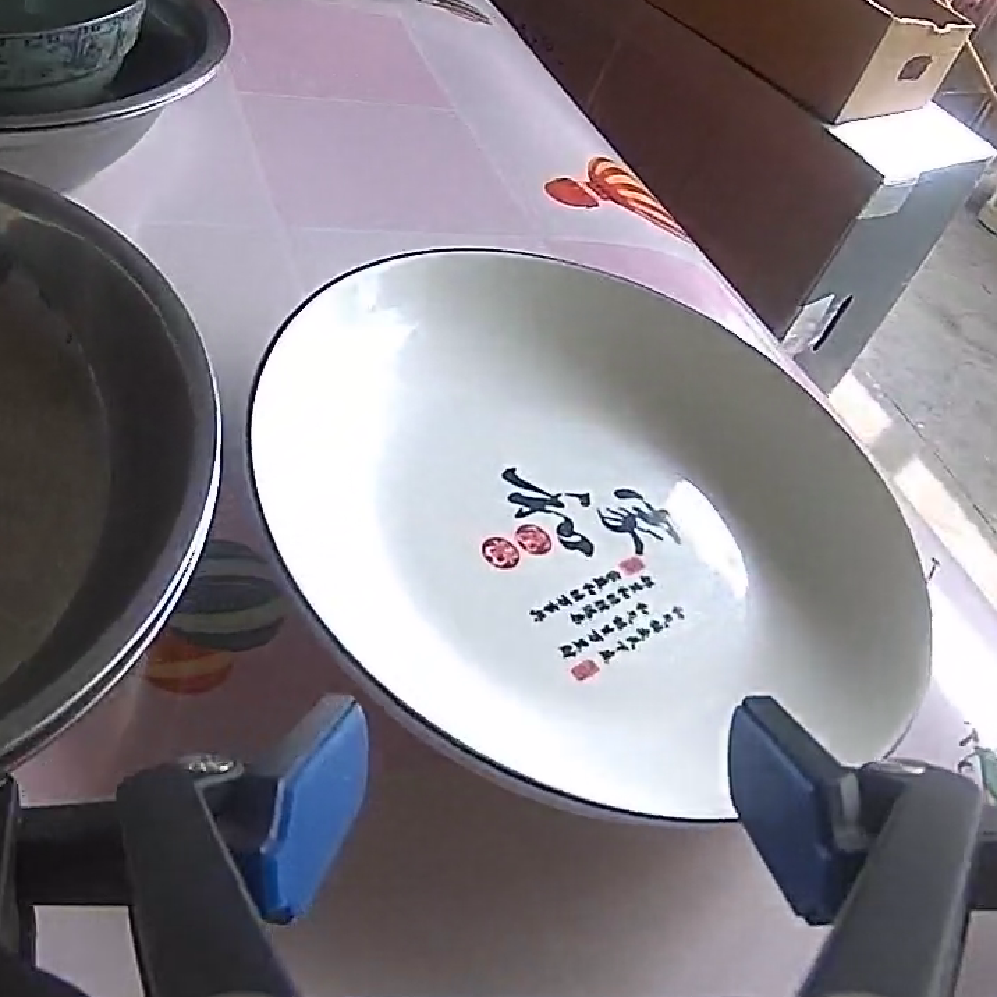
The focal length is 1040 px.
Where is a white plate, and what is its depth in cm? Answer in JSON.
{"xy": [543, 496], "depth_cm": 28.8}
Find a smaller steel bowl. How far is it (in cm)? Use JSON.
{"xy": [180, 49], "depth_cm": 31.2}
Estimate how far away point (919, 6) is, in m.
1.007
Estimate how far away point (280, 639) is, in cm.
22.5
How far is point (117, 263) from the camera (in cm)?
23.4
